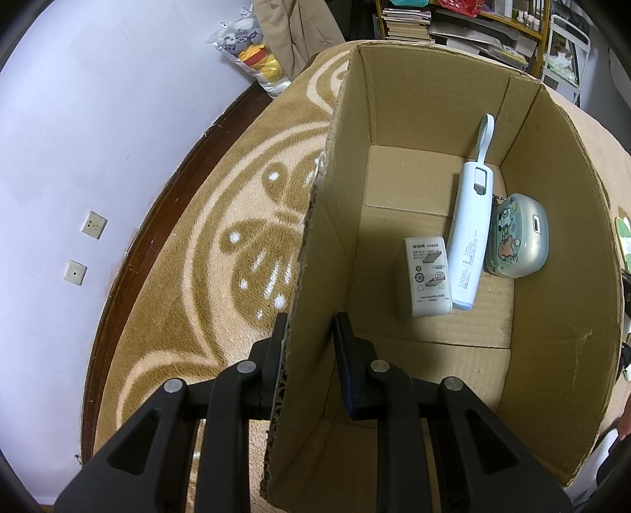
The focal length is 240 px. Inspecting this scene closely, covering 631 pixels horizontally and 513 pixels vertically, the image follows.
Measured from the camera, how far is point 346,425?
0.457 ft

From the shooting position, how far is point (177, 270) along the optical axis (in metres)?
0.241

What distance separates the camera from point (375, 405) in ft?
0.205

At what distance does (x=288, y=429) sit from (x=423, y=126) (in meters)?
0.219

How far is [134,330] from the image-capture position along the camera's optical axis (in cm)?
23.2

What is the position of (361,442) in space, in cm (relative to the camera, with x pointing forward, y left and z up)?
(13.2, -3.4, -12.9)

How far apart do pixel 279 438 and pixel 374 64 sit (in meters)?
0.206

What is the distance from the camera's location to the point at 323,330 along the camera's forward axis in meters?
0.108

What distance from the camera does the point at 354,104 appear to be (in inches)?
4.51

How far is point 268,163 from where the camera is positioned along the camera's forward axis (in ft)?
0.837

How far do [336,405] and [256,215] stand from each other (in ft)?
0.596

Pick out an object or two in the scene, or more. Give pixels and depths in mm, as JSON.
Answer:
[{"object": "white charger", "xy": [428, 276], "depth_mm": 117}, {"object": "long pale blue power bank", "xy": [471, 240], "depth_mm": 133}, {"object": "cardboard box", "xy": [327, 236], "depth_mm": 94}]

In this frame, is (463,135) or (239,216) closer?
(463,135)

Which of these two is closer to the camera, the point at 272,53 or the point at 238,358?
the point at 238,358

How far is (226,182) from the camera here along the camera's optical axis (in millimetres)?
265

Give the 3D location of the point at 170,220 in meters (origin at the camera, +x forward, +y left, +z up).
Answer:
(0.922, 0.615, 0.161)

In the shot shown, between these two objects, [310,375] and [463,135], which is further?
[463,135]

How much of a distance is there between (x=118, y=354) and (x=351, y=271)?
31.6 centimetres
